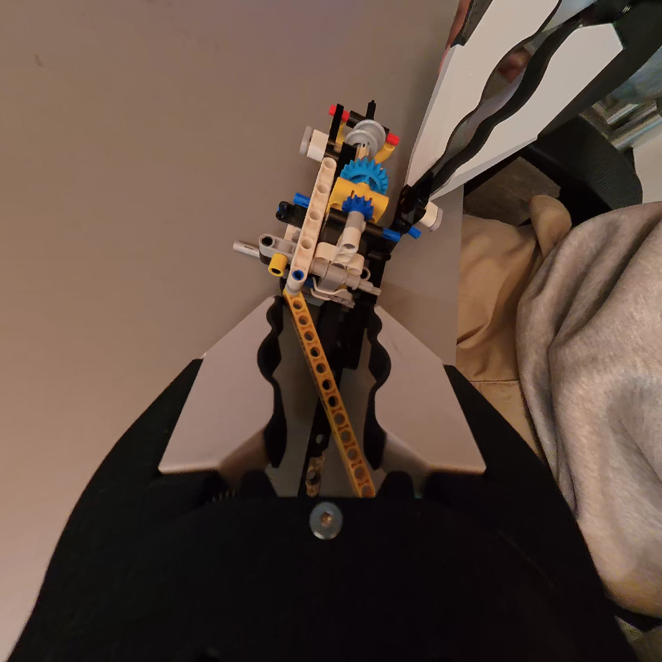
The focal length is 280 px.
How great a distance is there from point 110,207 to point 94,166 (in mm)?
21

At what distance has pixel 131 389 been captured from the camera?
0.12 metres

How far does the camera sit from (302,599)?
41 millimetres

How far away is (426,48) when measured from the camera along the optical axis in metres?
0.25

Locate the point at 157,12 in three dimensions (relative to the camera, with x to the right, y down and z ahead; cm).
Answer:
(-9.8, -18.0, 15.7)

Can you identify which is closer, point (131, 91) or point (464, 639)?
point (464, 639)

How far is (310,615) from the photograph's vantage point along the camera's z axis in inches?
1.57

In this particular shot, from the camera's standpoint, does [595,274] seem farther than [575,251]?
No

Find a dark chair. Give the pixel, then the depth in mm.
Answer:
(591, 172), 303 mm

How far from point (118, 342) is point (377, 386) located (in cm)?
11.7

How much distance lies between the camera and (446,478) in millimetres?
62

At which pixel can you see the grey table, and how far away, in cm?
(143, 179), 14.0 cm

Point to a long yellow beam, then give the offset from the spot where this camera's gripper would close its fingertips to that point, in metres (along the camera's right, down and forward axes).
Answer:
(322, 372), offset (-0.004, 0.035, -0.017)

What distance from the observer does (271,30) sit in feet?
0.61

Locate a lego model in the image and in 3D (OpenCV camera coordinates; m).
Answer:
(352, 200), at (0.009, -0.054, 0.116)

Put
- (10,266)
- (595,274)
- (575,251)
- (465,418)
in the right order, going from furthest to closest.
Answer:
(575,251)
(595,274)
(10,266)
(465,418)

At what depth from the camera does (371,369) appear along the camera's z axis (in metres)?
0.12

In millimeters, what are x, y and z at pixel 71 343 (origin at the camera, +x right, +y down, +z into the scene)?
(-111, 5, 119)

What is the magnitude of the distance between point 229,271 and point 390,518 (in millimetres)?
136

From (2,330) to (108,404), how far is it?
1.90 inches

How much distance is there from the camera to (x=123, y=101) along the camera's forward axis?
0.14m
